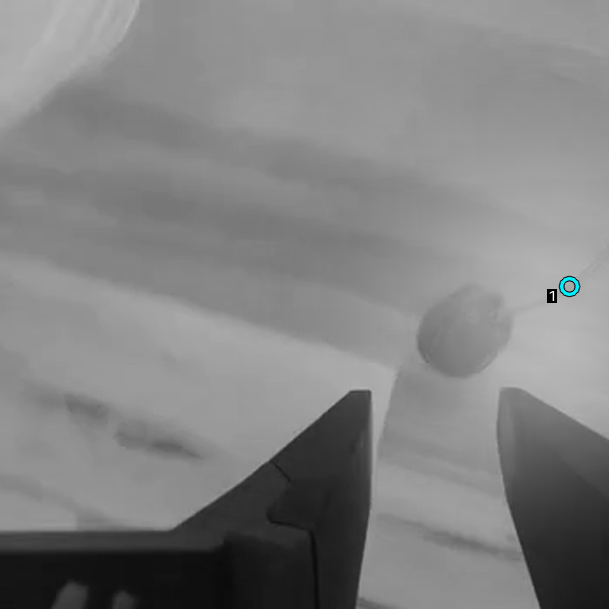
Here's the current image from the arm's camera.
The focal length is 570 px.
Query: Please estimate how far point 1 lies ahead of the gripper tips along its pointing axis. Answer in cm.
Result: 4 centimeters
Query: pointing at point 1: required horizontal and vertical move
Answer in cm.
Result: 4 centimeters to the right; 1 centimeter up
